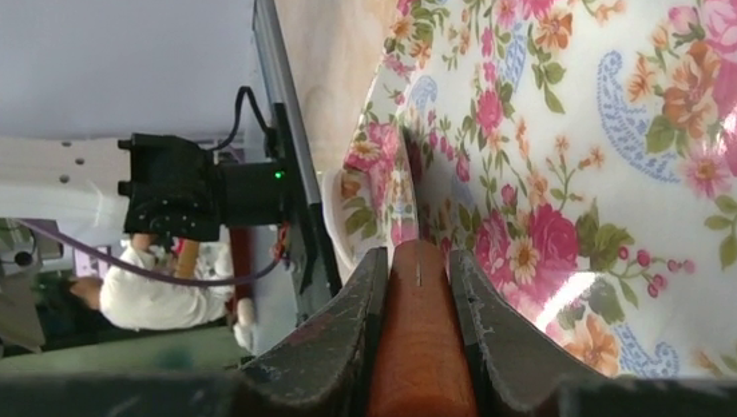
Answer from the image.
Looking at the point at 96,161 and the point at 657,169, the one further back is the point at 96,161.
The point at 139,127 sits 89 centimeters from the camera.
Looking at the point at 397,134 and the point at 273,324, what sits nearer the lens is the point at 397,134.
